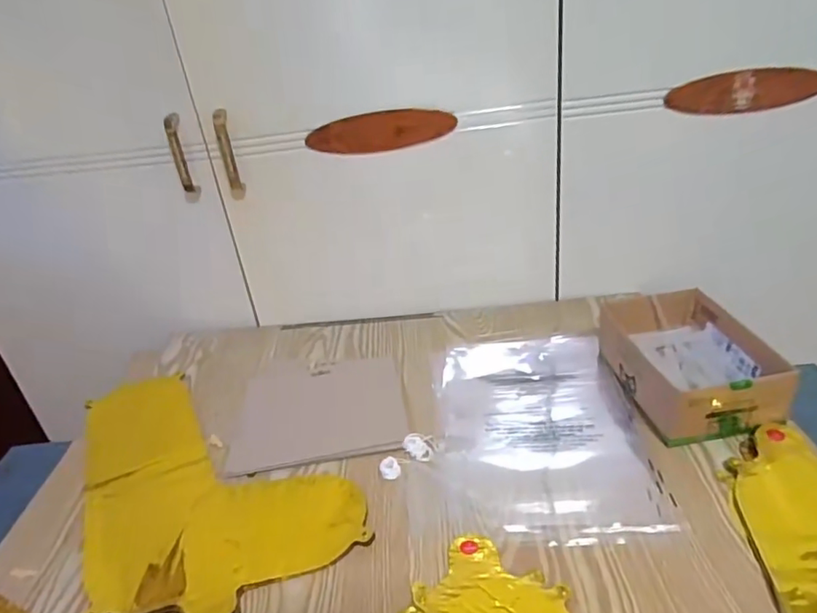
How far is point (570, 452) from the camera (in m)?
0.599
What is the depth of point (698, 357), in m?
0.575
